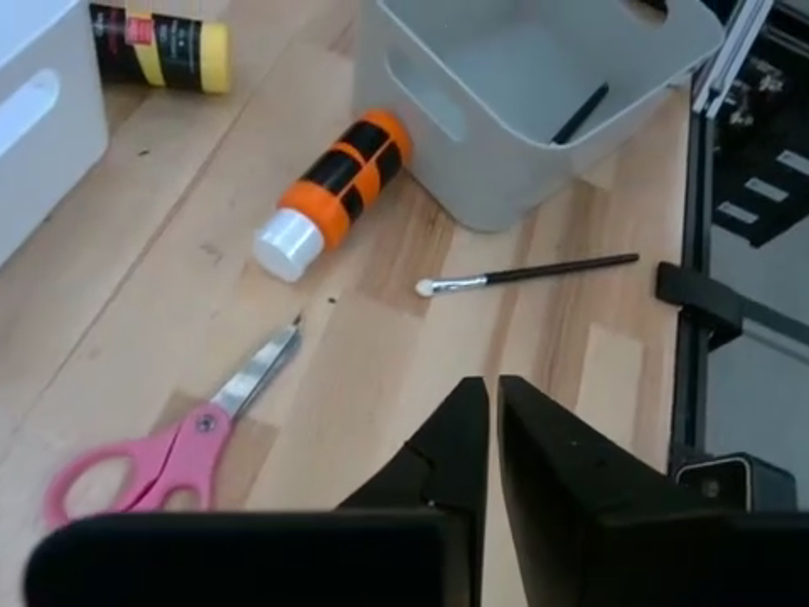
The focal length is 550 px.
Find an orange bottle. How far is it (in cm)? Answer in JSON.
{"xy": [334, 193], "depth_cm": 25.3}
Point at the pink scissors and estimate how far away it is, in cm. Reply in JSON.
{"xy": [172, 456], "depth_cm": 20.9}
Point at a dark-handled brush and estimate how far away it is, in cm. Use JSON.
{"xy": [432, 287], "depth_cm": 28.0}
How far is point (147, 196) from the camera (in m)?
0.26
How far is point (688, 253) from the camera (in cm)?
34.9
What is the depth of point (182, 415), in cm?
22.3
